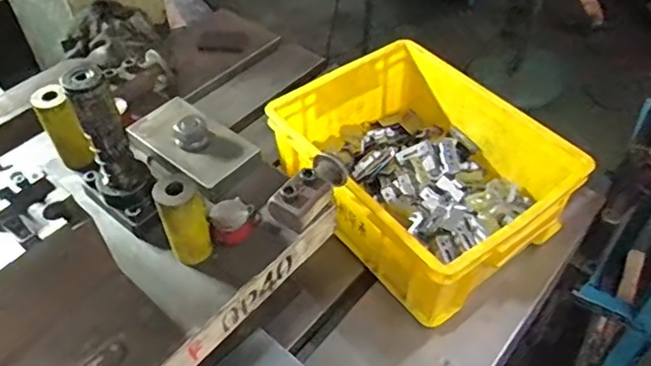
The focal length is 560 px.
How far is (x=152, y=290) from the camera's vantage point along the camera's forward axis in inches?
22.05

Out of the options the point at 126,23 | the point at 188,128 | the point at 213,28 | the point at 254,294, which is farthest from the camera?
the point at 213,28

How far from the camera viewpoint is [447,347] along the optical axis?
64.5 cm

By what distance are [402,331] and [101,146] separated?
0.401 meters

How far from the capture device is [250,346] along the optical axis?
64.6cm

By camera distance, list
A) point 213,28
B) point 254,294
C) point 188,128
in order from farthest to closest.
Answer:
point 213,28
point 188,128
point 254,294

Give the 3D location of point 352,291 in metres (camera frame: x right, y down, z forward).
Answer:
(0.034, 0.137, 0.713)

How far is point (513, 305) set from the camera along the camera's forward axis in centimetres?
68.9

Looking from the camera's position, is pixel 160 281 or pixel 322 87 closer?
pixel 160 281

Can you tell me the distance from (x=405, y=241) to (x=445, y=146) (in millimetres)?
254

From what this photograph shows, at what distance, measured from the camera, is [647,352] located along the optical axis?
99.7 centimetres

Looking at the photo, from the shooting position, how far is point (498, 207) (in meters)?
0.744

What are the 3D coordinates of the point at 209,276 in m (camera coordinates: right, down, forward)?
(-0.116, 0.095, 0.567)

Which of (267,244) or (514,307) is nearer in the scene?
(267,244)

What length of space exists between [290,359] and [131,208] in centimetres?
24.2

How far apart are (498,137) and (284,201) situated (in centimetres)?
33.8

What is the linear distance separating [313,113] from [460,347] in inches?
14.85

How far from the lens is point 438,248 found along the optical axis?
66.8 cm

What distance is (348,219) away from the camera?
0.717m

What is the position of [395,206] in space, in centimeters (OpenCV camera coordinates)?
(9.1, 3.0, 73.0)

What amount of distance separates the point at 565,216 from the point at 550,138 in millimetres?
126

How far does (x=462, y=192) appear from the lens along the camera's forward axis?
2.454ft

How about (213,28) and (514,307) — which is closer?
(514,307)
